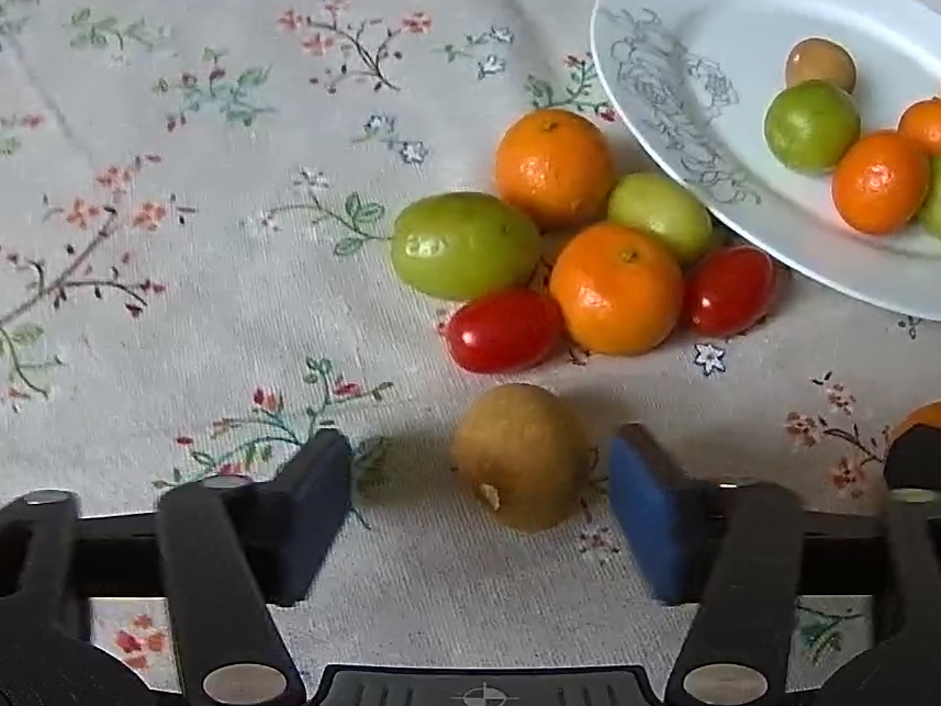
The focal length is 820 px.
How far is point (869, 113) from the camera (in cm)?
28.3
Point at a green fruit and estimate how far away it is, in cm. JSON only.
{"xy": [458, 245], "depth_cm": 19.3}
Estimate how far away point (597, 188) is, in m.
0.219
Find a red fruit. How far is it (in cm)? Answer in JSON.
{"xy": [732, 289], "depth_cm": 20.4}
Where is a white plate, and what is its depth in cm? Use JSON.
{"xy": [695, 32], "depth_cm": 29.6}
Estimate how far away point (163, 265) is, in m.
0.204
